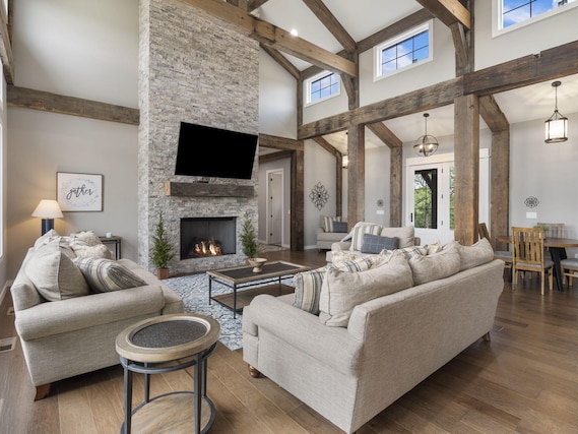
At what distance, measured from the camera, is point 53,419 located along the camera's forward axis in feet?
5.91

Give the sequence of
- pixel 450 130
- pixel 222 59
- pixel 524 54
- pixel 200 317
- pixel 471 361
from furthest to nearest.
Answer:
1. pixel 450 130
2. pixel 222 59
3. pixel 524 54
4. pixel 471 361
5. pixel 200 317

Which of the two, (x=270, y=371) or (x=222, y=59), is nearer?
(x=270, y=371)

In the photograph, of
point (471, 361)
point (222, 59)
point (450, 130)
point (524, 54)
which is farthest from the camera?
point (450, 130)

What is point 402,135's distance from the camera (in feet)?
26.4

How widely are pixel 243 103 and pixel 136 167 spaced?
2.43m

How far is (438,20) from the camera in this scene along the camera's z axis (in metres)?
5.68

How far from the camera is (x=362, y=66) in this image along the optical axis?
6855 mm

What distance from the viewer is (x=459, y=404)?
2.02 meters

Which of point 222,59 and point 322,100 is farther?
point 322,100

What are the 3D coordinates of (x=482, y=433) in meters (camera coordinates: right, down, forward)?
(1.04, 1.17, 1.76)

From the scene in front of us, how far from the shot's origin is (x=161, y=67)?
17.9 feet

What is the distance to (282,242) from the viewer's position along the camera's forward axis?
946cm

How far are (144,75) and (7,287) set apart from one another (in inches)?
155

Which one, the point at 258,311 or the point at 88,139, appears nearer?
the point at 258,311

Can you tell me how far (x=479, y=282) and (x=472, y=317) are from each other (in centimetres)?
28

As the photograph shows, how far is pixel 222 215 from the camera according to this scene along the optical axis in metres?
6.31

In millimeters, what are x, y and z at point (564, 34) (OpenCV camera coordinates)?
(3658, -2432, 4341)

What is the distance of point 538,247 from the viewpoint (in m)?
4.57

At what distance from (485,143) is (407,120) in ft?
5.47

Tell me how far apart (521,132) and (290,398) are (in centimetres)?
690

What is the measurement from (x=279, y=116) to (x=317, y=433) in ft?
24.4

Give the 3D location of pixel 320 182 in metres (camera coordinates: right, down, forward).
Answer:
(0.89, -0.98, 9.13)
